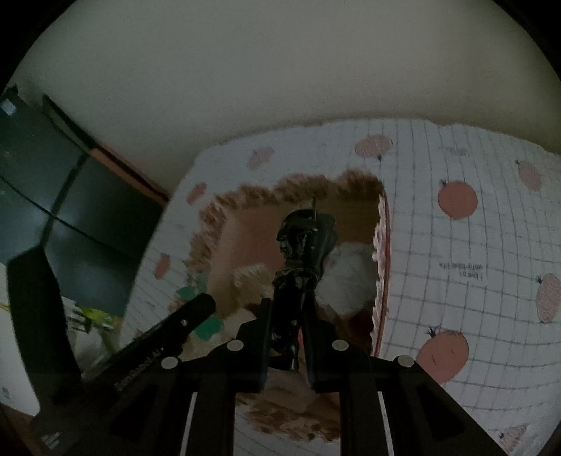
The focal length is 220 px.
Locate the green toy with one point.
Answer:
(208, 328)

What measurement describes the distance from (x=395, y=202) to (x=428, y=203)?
5.0 centimetres

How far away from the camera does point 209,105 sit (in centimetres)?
53.1

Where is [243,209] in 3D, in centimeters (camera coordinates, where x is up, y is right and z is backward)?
(4.9, -5.6, -28.6)

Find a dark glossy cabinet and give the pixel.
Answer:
(70, 210)

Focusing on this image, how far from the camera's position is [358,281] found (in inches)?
7.17

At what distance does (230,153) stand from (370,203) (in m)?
0.44

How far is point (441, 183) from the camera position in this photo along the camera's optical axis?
24.7 centimetres

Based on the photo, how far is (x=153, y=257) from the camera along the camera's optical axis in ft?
1.66

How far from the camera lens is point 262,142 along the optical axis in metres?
0.49

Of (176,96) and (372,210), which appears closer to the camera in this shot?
(372,210)

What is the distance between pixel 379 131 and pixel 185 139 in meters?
0.70

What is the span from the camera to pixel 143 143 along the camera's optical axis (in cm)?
77.7

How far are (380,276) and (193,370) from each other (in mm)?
146

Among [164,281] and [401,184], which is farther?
[164,281]

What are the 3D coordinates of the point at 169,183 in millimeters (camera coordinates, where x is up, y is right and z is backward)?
(354, -667, -1079)

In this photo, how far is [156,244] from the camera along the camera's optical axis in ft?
1.73

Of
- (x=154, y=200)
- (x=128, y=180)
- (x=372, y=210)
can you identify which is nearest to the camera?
(x=372, y=210)

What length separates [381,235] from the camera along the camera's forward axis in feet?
0.55
